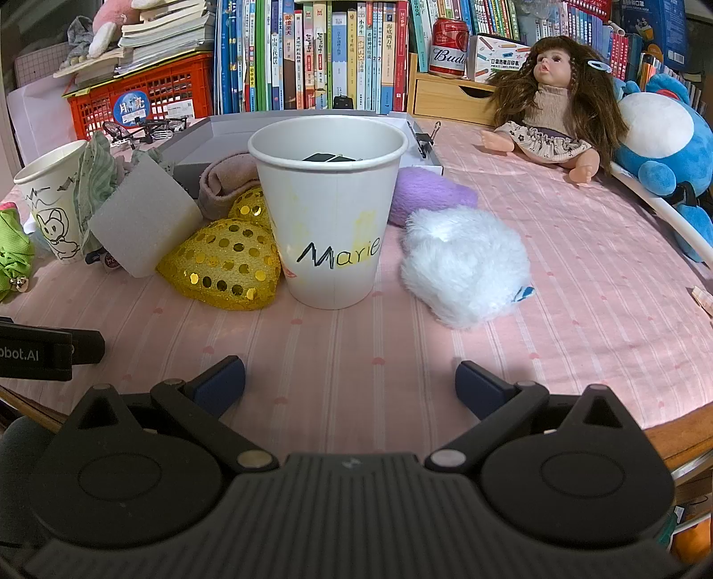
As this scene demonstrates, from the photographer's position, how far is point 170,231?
0.159m

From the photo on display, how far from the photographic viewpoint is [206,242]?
6.70 inches

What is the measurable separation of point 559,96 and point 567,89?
0.018 m

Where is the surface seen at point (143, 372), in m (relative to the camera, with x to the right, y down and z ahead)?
(-0.109, 0.046, 0.144)

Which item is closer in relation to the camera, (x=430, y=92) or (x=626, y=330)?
(x=626, y=330)

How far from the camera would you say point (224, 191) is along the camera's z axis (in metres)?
0.206

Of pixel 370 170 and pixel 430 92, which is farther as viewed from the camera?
pixel 430 92

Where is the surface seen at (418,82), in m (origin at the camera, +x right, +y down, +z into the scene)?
(0.116, -0.362, 0.511)

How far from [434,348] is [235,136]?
423 millimetres

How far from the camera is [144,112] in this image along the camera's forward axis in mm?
512

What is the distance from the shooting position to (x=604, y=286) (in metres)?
0.207

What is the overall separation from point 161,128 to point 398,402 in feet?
1.984

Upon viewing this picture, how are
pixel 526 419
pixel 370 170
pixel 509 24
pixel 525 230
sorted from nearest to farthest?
1. pixel 526 419
2. pixel 370 170
3. pixel 525 230
4. pixel 509 24

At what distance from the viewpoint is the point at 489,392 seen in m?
0.100

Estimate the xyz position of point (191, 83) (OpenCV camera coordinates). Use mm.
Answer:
(-300, -372, 482)

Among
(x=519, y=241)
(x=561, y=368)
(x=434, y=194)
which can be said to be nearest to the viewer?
(x=561, y=368)

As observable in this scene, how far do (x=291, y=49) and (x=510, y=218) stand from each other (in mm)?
506

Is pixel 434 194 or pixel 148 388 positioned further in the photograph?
pixel 434 194

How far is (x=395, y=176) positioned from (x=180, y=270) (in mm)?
123

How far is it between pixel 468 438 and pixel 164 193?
0.179 metres

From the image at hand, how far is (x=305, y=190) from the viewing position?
0.130 m

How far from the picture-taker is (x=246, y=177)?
0.675 feet

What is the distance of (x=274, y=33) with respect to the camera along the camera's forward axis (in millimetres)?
472
